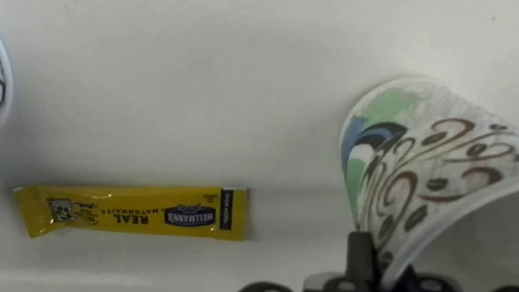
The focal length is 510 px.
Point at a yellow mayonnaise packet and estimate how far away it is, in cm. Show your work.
Position in the image: (130, 210)
Opposite edges: (18, 210), (247, 214)
Apparent span = √((247 - 18)² + (214 - 210)²) = 229 px
Actual span ≈ 11.3 cm
Distance from the camera = focal length · actual span / apparent span = 510 · 11.3 / 229 = 25.2 cm
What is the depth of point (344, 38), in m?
0.217
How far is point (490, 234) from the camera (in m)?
0.189
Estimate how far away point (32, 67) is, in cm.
21.7
